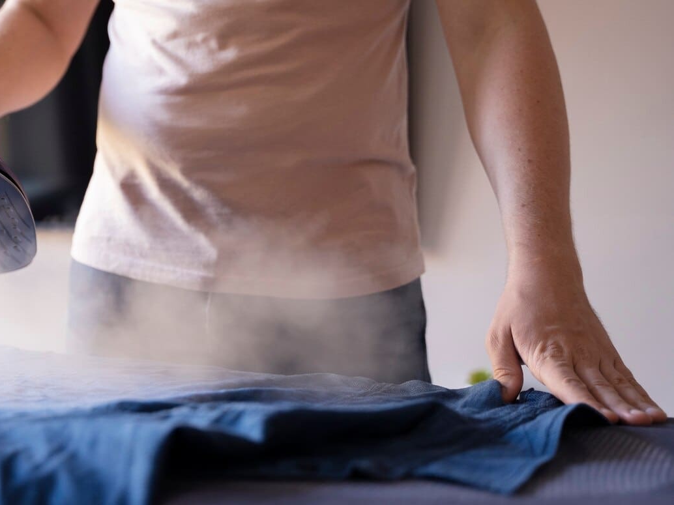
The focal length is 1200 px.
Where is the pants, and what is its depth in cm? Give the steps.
Position in the image: (248, 330)
Endpoints: (70, 313), (424, 343)
Apparent size = sqrt((424 - 70)^2 + (343 - 313)^2) = 355 px
Real size: about 37.3 cm
Depth = focal length * real size / apparent size = 1200 * 37.3 / 355 = 126.1 cm
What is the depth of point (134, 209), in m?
1.282
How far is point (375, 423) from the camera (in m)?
0.843
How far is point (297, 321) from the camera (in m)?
1.231
